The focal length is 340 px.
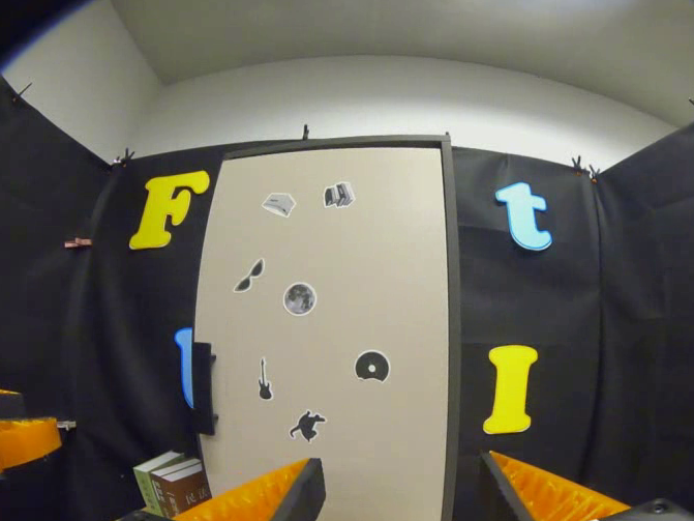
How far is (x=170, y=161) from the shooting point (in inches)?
38.82

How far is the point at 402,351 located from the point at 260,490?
0.328m

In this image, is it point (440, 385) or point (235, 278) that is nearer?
point (440, 385)

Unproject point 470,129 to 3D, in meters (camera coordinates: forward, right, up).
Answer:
(1.152, 0.455, 0.599)

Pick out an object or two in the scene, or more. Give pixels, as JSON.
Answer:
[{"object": "door", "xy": [329, 363]}]

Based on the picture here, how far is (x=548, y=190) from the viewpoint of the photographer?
1014 mm

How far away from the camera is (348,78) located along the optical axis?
122.1 cm

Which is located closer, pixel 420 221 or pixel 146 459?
pixel 420 221

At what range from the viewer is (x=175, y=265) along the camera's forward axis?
88.8cm

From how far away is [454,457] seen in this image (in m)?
0.349

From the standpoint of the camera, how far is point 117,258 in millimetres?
881

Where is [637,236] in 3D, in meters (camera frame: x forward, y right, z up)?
(0.760, 0.910, 0.134)

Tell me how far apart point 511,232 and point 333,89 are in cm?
93.1

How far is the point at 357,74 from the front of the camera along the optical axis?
1.235 m

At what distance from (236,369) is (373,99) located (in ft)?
3.950

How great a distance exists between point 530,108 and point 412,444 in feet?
5.065

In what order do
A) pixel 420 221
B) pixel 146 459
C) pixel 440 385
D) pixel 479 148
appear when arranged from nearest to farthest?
pixel 440 385
pixel 420 221
pixel 146 459
pixel 479 148

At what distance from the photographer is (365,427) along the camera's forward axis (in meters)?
0.383
